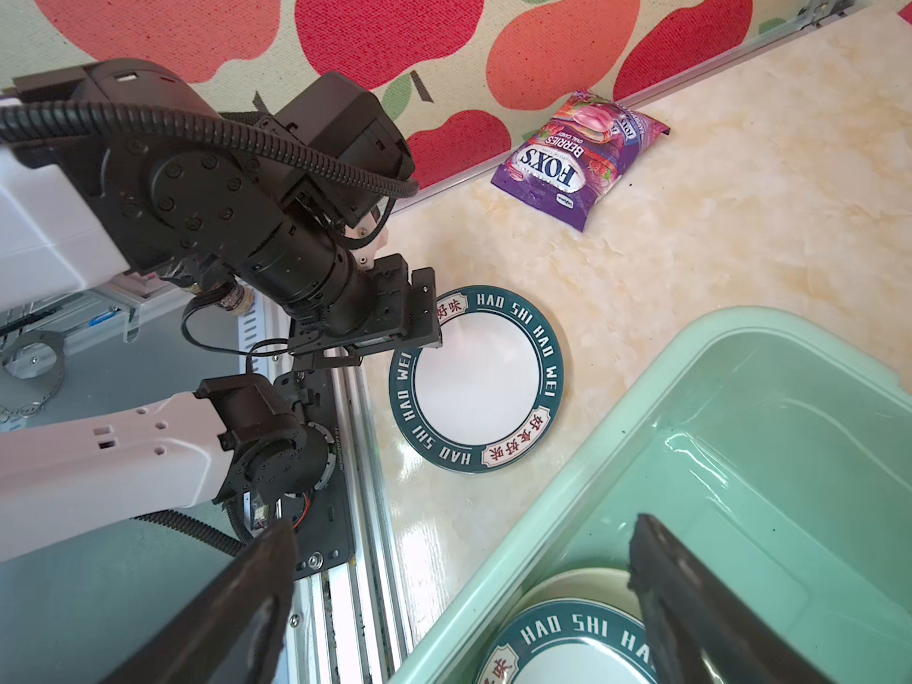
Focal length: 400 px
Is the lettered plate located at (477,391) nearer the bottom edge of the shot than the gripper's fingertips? no
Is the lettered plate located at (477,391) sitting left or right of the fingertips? right
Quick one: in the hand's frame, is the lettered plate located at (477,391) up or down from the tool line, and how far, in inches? 6.4in down
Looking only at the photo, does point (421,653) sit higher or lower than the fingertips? lower
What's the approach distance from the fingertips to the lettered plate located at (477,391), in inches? around 10.8in
